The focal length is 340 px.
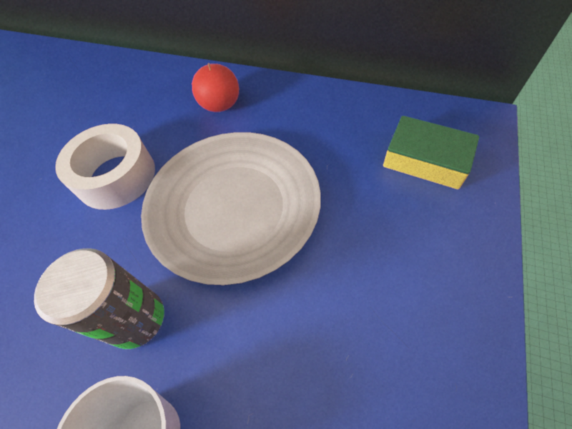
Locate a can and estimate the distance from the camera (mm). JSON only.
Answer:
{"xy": [99, 299], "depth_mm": 274}

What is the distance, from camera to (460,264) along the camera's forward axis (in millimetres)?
394

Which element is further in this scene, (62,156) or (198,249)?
(62,156)

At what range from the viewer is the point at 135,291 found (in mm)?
321

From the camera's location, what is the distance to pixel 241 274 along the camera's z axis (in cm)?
38.5

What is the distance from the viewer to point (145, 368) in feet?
1.175

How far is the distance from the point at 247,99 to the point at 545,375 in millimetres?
996

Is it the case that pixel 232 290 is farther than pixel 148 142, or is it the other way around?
pixel 148 142

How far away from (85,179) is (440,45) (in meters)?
0.545

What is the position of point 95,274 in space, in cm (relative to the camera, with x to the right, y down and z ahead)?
(-15.9, 5.0, 28.3)

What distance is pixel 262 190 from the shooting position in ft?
1.512

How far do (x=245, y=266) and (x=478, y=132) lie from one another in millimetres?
386

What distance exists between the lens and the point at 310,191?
0.437 meters

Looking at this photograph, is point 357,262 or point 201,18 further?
point 201,18

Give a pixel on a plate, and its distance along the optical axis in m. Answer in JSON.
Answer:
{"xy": [231, 208], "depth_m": 0.449}

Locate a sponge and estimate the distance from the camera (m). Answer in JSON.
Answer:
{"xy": [432, 151], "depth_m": 0.433}

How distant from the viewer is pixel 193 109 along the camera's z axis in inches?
21.96

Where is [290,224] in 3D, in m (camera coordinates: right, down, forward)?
(0.006, 0.012, 0.424)

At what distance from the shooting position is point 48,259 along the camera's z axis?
43.2 cm
